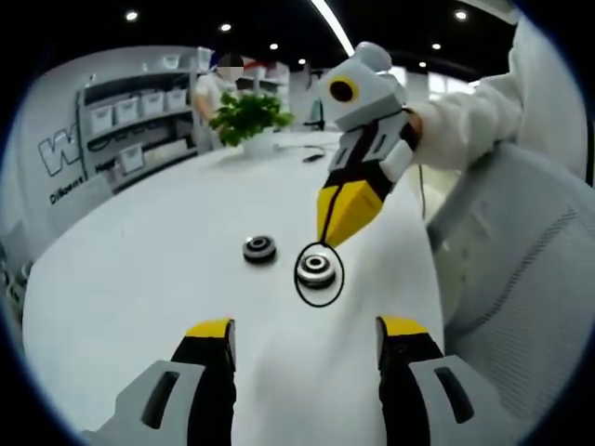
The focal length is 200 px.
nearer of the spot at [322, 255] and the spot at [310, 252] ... spot at [322, 255]
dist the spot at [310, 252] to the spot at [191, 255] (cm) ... 17.4
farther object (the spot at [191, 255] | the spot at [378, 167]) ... spot at [191, 255]
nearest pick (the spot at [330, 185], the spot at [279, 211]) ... spot at [330, 185]
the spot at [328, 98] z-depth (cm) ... 16.0
